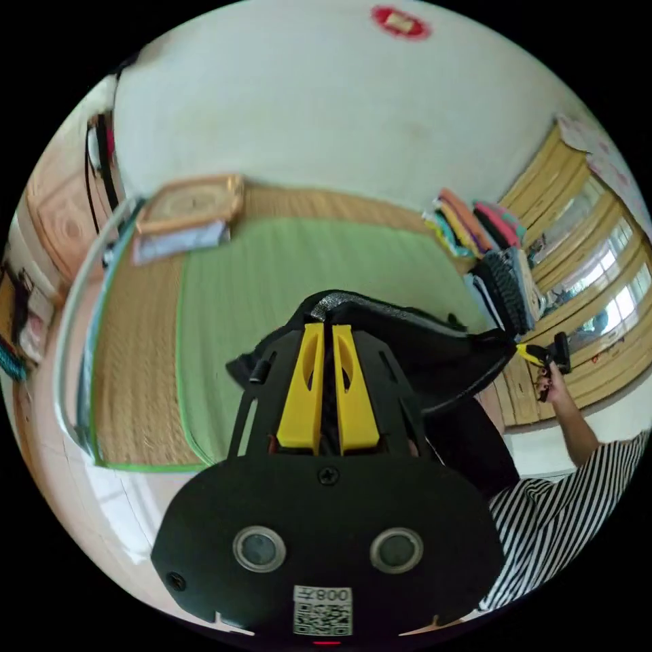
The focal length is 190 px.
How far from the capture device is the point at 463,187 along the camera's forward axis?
72.3 centimetres

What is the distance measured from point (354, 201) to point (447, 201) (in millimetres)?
488

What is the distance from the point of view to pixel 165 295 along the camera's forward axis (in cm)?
31.3

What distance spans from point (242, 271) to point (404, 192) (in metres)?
0.858

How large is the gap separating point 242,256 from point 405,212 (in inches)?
32.79

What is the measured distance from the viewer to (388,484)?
44 millimetres

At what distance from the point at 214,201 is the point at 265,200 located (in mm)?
169

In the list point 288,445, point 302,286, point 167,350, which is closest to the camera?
point 288,445

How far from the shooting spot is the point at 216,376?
28.4cm

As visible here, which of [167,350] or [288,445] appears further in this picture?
[167,350]

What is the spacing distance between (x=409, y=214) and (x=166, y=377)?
1.123 meters

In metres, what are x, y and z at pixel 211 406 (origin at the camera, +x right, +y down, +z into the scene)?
(-0.187, 0.120, 0.260)

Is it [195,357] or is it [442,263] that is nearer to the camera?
[195,357]

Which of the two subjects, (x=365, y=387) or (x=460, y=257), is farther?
(x=460, y=257)

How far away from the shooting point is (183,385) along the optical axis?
25.7cm

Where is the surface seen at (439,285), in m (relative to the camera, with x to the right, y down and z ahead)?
(0.392, -0.163, 0.599)

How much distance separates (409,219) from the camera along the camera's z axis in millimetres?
781

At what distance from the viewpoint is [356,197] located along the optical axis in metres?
0.711

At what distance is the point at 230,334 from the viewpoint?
1.065 ft

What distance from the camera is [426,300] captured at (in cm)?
53.5

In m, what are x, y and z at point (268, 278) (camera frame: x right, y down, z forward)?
(-0.132, -0.117, 0.403)

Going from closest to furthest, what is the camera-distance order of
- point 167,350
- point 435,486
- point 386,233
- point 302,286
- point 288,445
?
1. point 435,486
2. point 288,445
3. point 167,350
4. point 302,286
5. point 386,233

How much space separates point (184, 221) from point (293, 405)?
533 millimetres
